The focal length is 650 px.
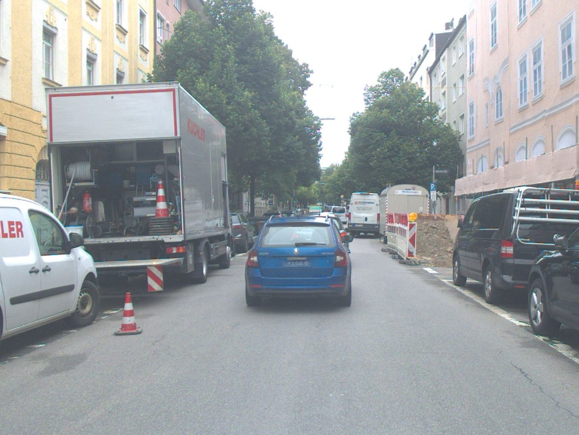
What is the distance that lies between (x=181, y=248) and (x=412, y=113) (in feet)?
114

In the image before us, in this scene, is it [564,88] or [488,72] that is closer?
[564,88]

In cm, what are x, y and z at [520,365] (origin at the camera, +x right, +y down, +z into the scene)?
(236, 144, 655)

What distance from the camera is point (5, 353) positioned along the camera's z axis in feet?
22.9

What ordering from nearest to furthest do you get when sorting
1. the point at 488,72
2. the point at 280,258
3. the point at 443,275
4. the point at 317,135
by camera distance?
the point at 280,258 → the point at 443,275 → the point at 488,72 → the point at 317,135

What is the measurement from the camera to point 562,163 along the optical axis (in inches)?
818

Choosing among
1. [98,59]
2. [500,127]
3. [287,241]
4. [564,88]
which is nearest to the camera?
[287,241]

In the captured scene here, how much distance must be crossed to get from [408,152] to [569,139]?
22.3 meters

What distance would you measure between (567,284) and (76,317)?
619cm

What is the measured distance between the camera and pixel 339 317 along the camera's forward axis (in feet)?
31.8

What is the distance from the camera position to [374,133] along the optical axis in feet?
147

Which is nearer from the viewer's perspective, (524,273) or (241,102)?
(524,273)

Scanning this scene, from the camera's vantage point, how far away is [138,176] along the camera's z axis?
14874 mm

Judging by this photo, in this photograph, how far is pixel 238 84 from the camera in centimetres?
3039

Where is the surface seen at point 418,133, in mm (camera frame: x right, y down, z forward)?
(9105, -5693, 45868)

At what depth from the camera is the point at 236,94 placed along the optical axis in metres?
29.6

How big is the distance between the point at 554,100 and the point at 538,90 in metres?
2.03

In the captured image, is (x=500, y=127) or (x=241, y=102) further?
(x=500, y=127)

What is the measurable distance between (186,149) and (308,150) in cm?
3112

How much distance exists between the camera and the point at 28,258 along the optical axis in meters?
7.65

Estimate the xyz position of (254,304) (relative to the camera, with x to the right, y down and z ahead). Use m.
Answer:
(-0.57, 1.34, 10.75)

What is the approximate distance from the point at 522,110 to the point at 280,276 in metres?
20.9

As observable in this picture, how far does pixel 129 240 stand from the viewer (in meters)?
12.7
